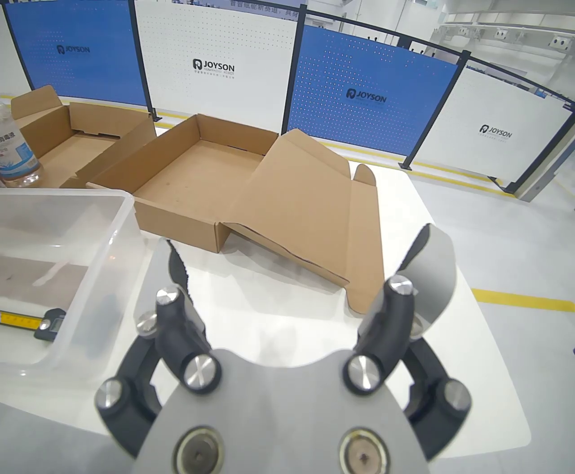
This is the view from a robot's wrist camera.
- Judge whether the spot at pixel 114,286 lies more than 0.4 feet away from the camera. Write 1 for yes and 0 for no.
- 1
- Report the depth value at the spot at pixel 483,135. Give it in feet.
- around 7.0 feet
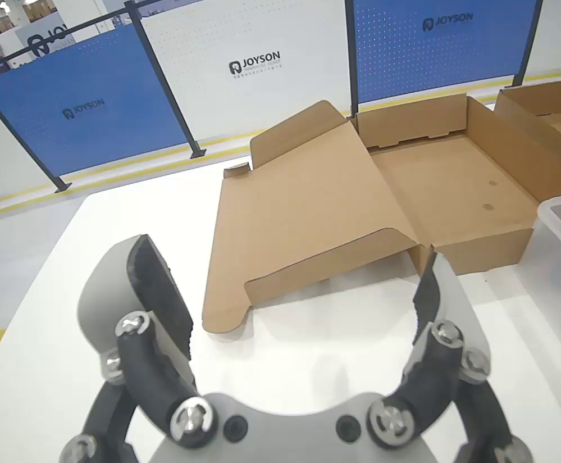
- Judge whether the spot at pixel 445,24 lies more than 4 feet away from the camera. Write 1 for yes and 0 for no.
- 1
- Report the depth value at the spot at pixel 227,342. Give it in feet.
- around 1.0 feet
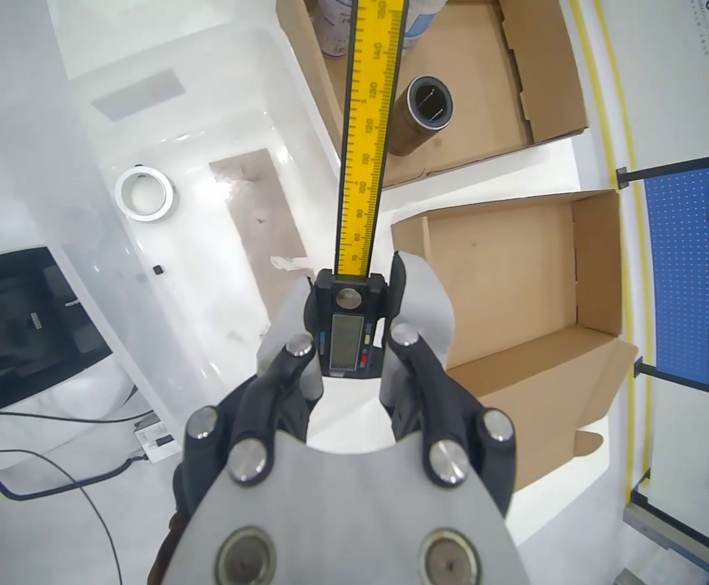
- Judge whether the spot at pixel 270,107 lies more than 1.5 feet away from the camera. Write 1 for yes and 0 for no.
- 0
- Report the depth value at the dark sleeve at 429,105. Give it in feet.
- around 0.8 feet
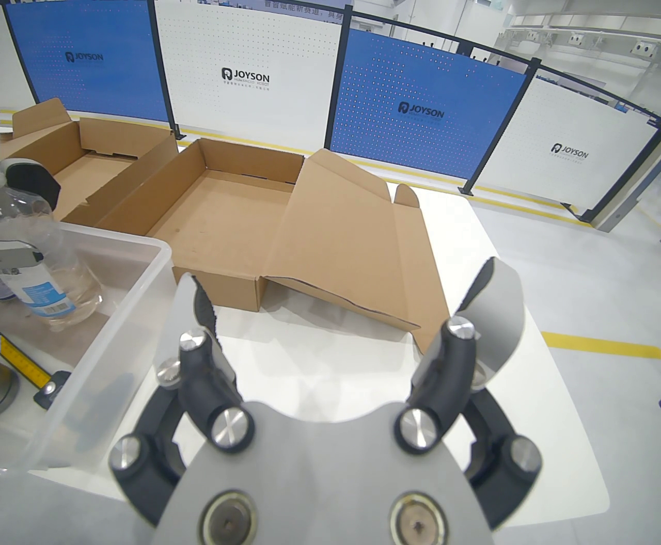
- Judge whether the spot at pixel 185,134 lies more than 10 feet away from the camera. Write 1 for yes and 0 for no.
- 0
- Report the depth value at the spot at pixel 393,427. Give it in feet.
- around 0.2 feet
